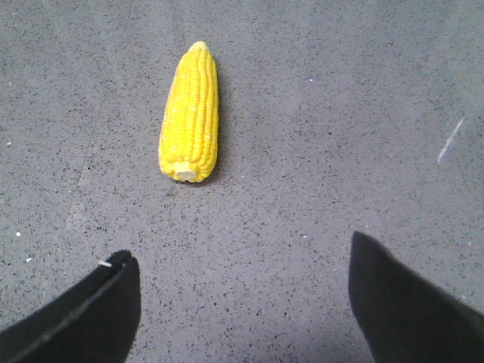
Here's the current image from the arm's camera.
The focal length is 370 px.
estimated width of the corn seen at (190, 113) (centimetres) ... 4.9
